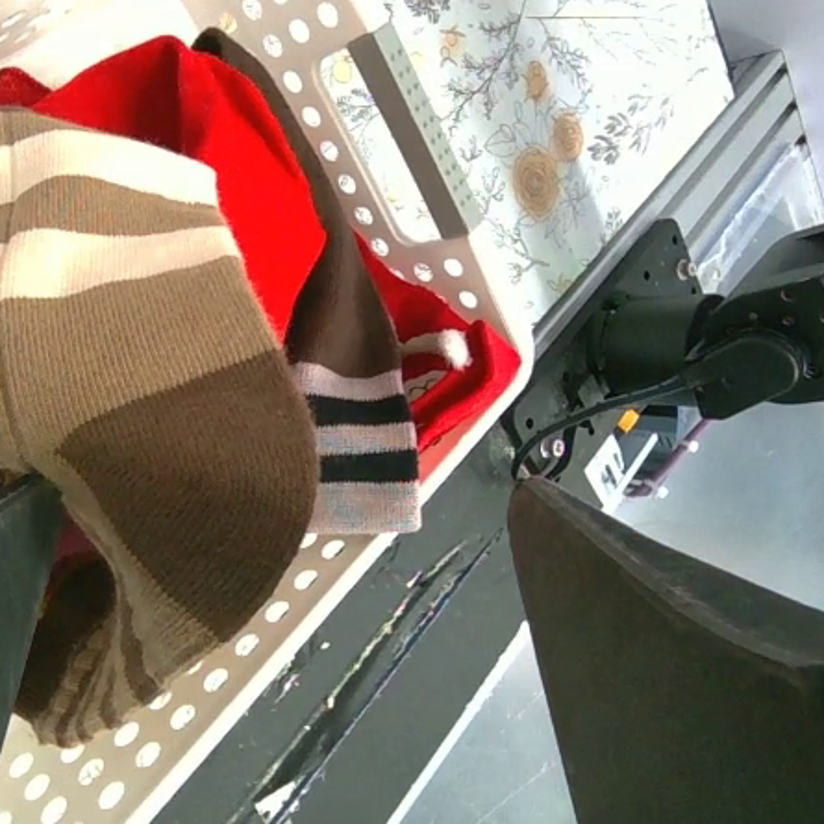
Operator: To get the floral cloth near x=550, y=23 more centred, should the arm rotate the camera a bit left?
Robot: no
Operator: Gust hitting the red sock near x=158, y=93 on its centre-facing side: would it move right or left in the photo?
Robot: left
